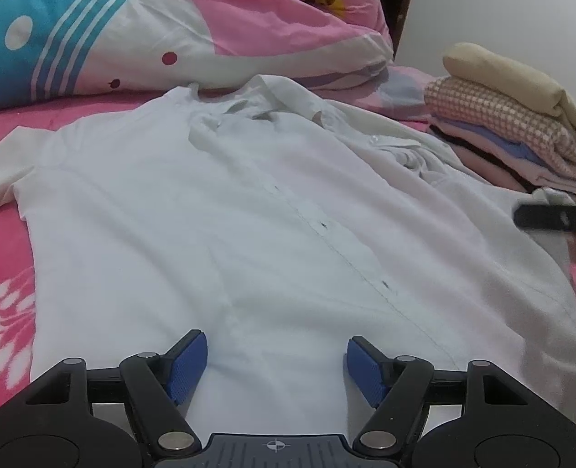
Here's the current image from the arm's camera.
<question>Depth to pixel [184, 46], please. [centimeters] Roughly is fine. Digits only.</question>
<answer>40</answer>
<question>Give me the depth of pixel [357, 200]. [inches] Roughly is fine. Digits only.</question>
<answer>11</answer>
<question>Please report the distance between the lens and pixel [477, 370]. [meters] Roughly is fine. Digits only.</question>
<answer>0.08</answer>
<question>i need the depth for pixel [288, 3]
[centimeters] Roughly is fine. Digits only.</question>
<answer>42</answer>
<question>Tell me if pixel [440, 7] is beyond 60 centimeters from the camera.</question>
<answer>Yes.</answer>
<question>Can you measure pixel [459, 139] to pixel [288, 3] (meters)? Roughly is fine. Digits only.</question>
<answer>0.36</answer>
